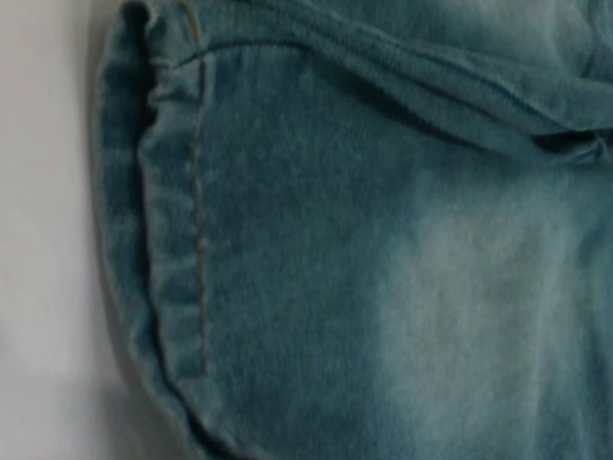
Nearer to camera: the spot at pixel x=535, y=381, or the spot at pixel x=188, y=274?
The spot at pixel x=188, y=274, I think.
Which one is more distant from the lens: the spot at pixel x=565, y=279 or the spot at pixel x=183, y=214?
The farther one is the spot at pixel x=565, y=279.
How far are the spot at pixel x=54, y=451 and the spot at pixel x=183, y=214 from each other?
That's roughly 5.9 cm.
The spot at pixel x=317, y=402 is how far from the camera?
It's roughly 21.1 cm from the lens.
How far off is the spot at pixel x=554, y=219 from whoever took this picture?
Maybe 33.2 cm.
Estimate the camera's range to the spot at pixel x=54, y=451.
Approximately 15.2 cm.
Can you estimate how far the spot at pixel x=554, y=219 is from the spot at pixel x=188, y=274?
Just about 20.4 cm.
